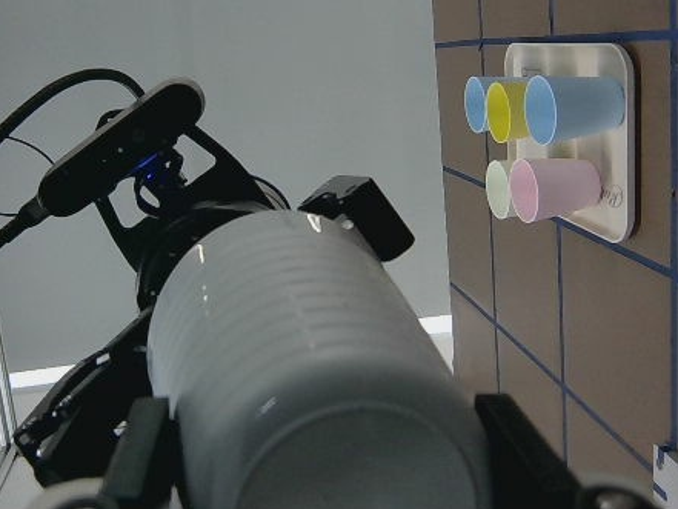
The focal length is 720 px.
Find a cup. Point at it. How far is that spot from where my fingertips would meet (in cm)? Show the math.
Where the fingertips would meet: at (323, 429), depth ≈ 16.0 cm
Cup: at (549, 188), depth ≈ 81.2 cm
Ahead = object depth - fingertip depth = 81.2 - 16.0 = 65.2 cm
Right of the fingertips ≈ 30.5 cm
Down from the fingertips ≈ -3.9 cm
Straight-line distance = √(ahead² + right² + down²) = √(65.2² + 30.5² + (-3.9)²) = 72.1 cm
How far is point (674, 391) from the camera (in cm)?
73.6
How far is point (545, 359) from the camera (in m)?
1.043
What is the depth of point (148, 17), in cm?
228.5
